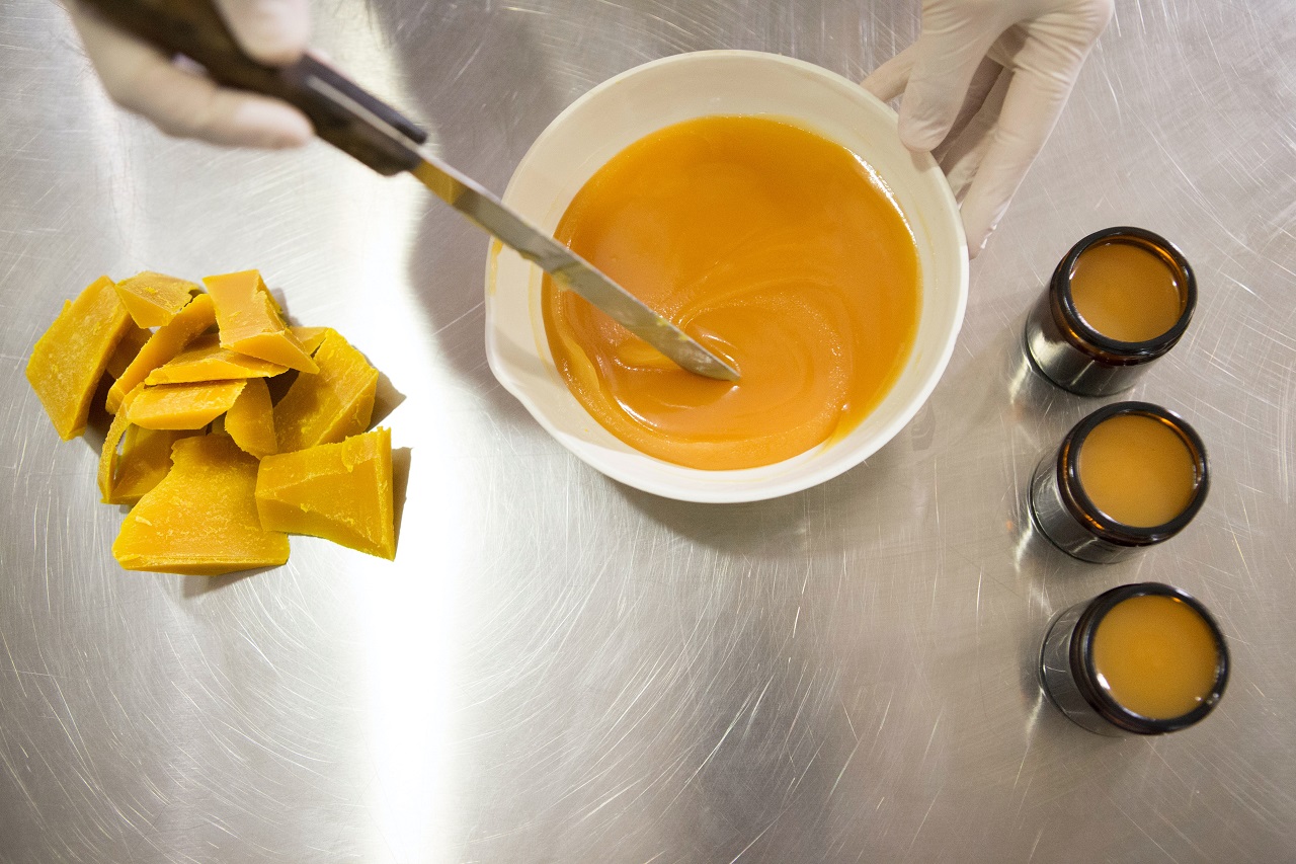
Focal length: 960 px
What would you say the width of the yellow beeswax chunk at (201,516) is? Around 7.2 cm, I'd say.
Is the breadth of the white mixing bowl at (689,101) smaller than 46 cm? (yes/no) Yes
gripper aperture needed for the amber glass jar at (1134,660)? 6.1 cm wide.
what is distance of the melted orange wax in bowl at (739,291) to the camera 43.3 cm from the camera.
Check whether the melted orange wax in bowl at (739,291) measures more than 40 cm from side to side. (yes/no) No
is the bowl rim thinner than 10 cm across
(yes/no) No
